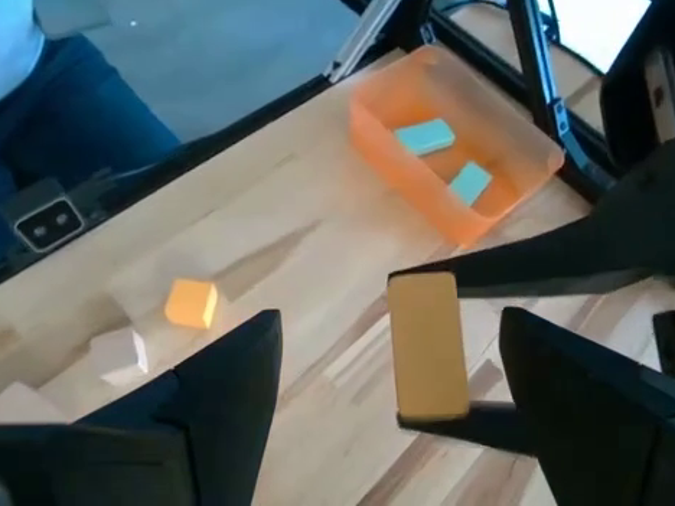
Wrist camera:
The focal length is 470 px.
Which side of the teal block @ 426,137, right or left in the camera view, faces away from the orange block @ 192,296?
right

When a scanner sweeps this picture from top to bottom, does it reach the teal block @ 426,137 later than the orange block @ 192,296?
no

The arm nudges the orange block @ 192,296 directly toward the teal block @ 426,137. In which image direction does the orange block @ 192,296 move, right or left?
right

